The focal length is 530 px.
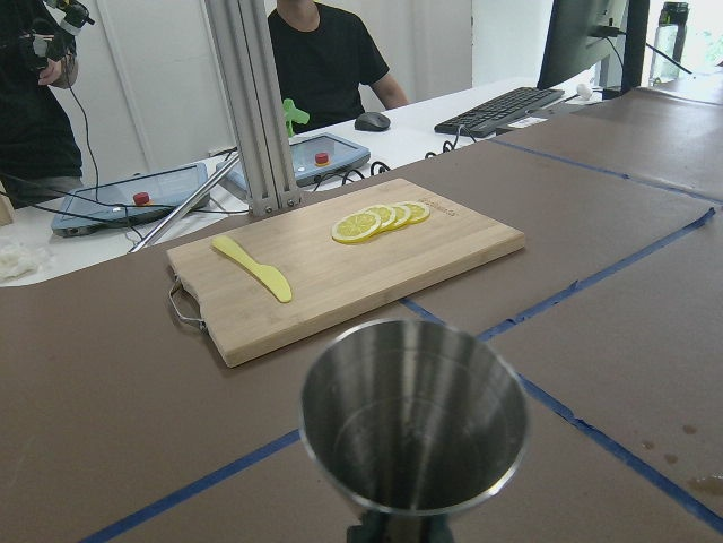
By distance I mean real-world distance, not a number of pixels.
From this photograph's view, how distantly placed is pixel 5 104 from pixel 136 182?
435 millimetres

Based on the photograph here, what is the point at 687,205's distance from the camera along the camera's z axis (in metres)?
0.606

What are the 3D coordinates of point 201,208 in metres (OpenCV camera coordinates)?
(-0.314, -0.128, 1.027)

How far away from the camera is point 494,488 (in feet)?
0.360

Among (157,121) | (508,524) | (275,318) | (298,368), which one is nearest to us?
(508,524)

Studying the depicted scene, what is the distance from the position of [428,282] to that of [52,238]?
0.814 metres

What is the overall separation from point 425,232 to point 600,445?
0.990 feet

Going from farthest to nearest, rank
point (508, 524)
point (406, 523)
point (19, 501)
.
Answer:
point (19, 501) > point (508, 524) > point (406, 523)

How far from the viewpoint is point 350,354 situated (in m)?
0.144

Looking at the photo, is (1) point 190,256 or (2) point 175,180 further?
(2) point 175,180

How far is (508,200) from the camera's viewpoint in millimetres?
669

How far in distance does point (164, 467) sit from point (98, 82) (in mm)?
2287

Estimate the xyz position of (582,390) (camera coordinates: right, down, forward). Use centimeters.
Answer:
(15.7, 8.3, 37.4)

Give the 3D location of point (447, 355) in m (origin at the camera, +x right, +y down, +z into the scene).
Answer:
(0.024, 0.022, 0.145)

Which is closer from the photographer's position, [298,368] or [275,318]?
[298,368]

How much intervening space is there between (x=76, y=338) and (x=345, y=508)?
0.333 metres

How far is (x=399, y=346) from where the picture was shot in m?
0.148

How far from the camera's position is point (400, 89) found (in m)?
1.936

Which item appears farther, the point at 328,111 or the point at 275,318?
the point at 328,111

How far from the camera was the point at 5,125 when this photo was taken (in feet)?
4.068

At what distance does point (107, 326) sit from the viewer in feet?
1.685

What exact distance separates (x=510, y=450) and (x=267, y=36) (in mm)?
604

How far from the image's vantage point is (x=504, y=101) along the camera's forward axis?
1445mm
